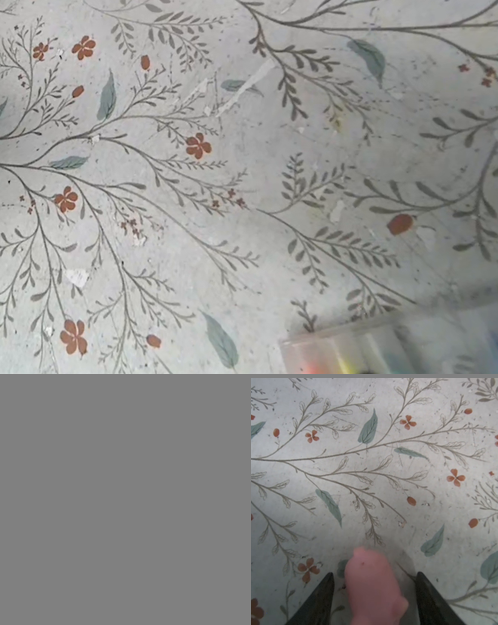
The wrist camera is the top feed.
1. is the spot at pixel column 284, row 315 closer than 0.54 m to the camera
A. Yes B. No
A
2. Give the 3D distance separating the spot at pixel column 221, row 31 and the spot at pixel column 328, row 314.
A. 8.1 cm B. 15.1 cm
B
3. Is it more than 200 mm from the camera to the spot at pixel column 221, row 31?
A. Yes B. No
A
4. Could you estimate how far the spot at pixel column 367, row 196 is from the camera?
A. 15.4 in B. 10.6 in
B
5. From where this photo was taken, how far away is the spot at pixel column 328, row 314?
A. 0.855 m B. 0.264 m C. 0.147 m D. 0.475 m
B
